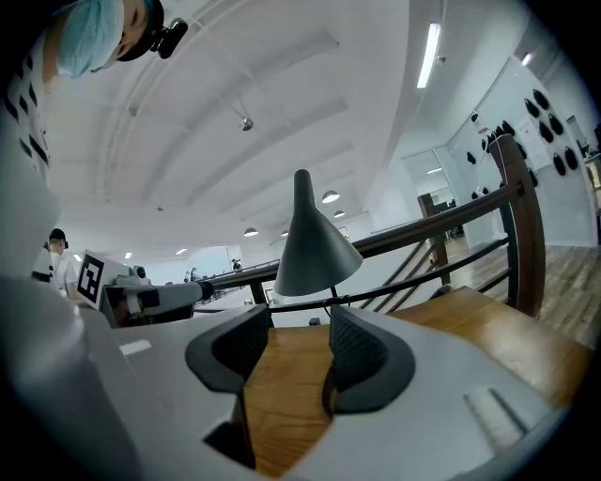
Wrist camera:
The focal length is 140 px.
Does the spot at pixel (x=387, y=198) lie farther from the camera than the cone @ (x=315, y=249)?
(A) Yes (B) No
A

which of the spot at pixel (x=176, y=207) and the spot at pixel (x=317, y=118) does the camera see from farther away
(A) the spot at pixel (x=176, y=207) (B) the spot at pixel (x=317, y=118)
A

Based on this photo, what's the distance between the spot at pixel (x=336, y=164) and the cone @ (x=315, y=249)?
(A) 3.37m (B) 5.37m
B

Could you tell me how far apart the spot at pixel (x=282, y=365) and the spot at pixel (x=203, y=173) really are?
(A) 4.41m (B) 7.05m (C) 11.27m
A

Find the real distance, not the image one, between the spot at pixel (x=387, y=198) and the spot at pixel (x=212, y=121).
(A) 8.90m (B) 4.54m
B

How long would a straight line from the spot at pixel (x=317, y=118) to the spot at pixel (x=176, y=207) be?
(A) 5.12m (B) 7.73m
A

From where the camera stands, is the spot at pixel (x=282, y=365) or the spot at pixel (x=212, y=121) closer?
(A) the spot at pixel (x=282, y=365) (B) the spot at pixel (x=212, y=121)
A

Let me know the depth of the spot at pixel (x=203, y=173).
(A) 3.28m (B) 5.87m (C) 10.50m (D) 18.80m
A

